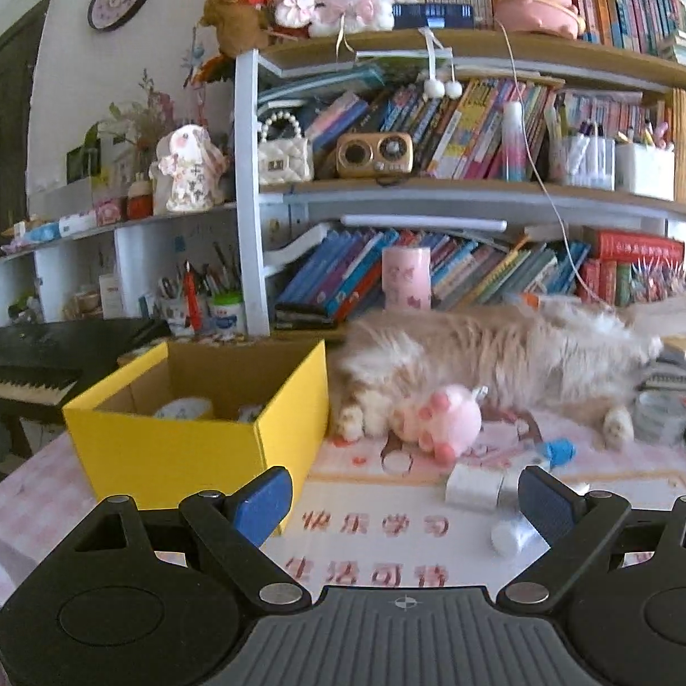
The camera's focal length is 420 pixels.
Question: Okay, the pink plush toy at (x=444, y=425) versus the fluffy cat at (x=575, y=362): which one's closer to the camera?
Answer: Pretty sure it's the pink plush toy.

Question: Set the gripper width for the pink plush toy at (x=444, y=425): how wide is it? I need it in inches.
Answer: Roughly 3.5 in.

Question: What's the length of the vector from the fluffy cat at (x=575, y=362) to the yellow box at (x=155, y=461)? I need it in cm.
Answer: Just about 51.6 cm.

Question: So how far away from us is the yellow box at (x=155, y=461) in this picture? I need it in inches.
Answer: Depth: 12.5 in.

